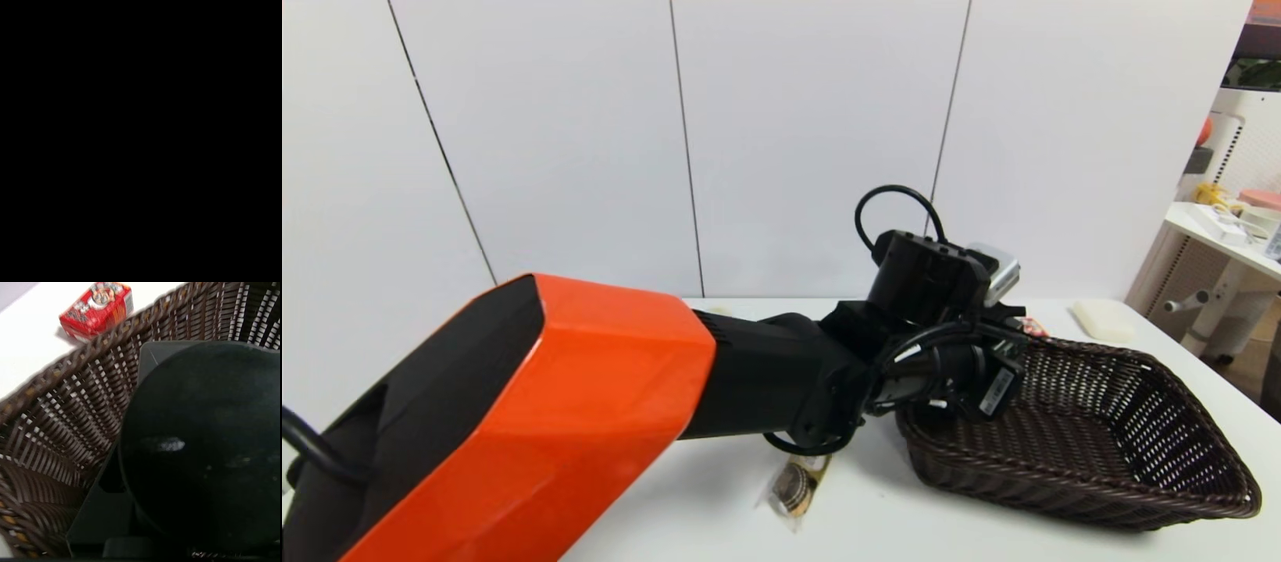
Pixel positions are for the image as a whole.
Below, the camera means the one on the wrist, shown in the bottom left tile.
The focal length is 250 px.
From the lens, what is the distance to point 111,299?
31.4 centimetres

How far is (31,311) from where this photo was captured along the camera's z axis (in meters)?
0.367

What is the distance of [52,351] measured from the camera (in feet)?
1.089

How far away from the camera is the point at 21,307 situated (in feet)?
1.218

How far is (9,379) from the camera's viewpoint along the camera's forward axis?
1.026 feet

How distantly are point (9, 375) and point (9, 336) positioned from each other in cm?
6.8

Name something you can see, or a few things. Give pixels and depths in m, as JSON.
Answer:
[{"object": "red box", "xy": [97, 307], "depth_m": 0.309}]

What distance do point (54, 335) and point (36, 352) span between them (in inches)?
1.38

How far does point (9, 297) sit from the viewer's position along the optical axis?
0.372 meters

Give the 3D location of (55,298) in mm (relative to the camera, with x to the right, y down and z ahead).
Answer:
(-125, -184, 379)

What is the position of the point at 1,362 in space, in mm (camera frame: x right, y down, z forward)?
(-173, -75, 325)

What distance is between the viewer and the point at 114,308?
0.312 meters

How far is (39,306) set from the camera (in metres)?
0.372
